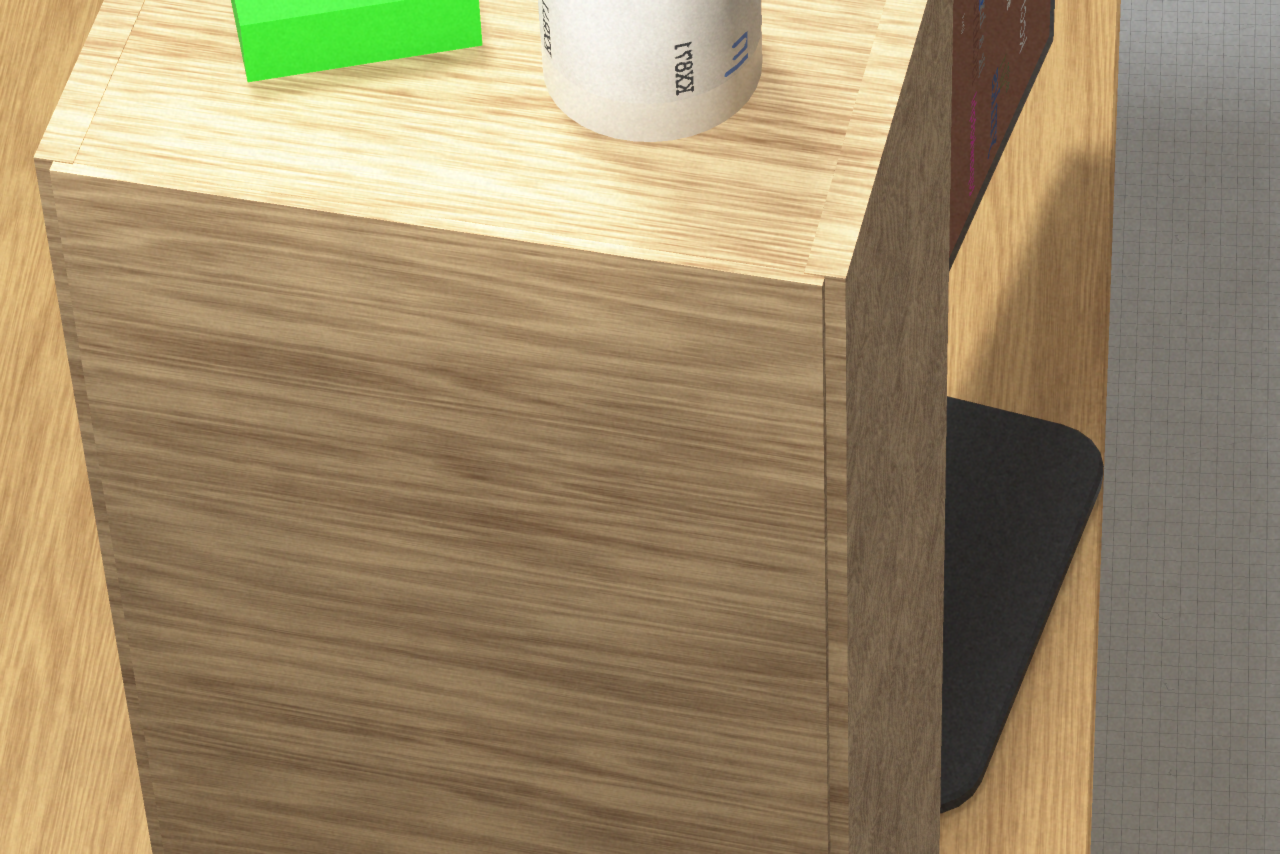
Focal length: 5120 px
What is the true 3D distance from the surface at x=686, y=838 to the surface at x=691, y=618? Tell me briefly. Answer: Around 0.11 m, point to point.
Less than 1 m between the lens and the surface at x=660, y=743? Write 1 for yes and 0 for no. Answer: 0
Camera-to-surface at x=691, y=618 range? Tell me briefly. Answer: Roughly 1.51 m from the viewpoint.
what depth is the surface at x=586, y=665 at
Tell me briefly. Answer: About 1.54 m from the camera.
camera to the surface at x=679, y=371 longer than camera to the surface at x=978, y=670? Write 1 for yes and 0 for no. Answer: 0
Is the surface at x=855, y=209 at less than 0.83 m from the camera? Write 1 for yes and 0 for no. Answer: 0
how far away is the surface at x=686, y=838 from the camera in this shot
Tell me briefly. Answer: 1.59 m.
